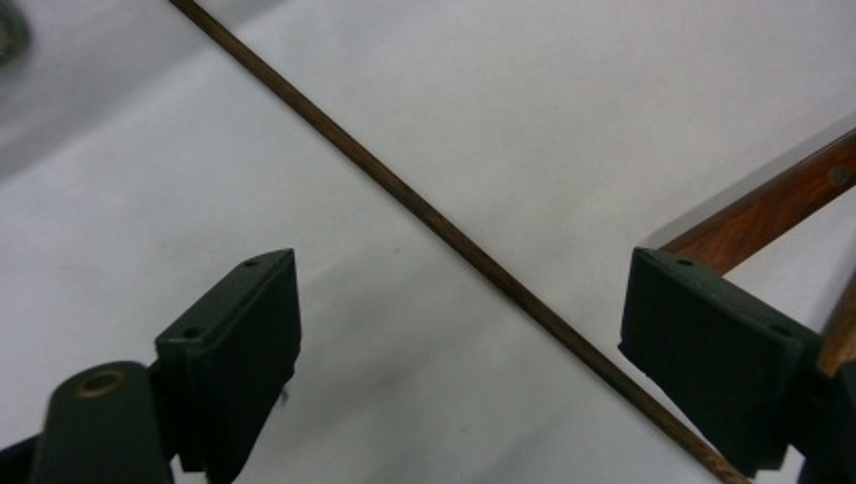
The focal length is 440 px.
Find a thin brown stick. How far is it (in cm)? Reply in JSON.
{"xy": [721, 243], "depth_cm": 12.9}
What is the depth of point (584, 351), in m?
0.132
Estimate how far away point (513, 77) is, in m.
0.131
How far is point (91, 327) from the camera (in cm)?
11.6
